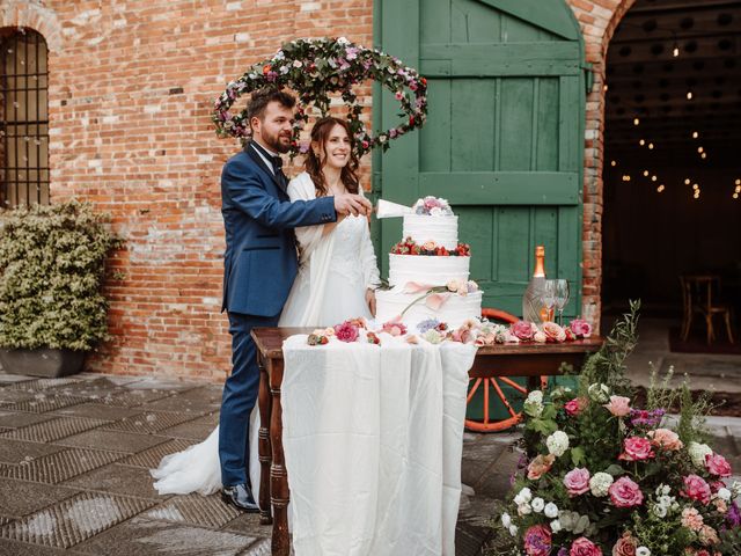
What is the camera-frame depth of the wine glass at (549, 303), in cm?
326.4
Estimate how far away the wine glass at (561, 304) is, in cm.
325.2
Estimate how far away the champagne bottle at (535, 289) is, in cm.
330.5
